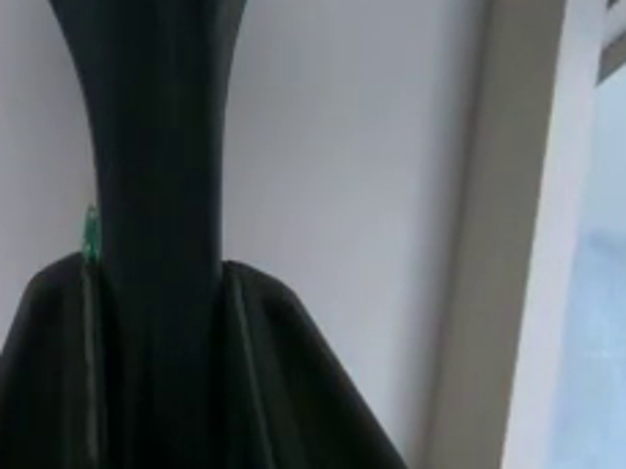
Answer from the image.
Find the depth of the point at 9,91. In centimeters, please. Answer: 57.5
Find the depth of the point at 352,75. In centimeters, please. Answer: 62.5
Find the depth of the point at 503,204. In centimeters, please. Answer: 53.7
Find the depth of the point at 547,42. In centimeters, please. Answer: 52.4
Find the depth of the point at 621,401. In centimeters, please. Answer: 98.7
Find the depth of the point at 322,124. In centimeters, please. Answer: 61.6
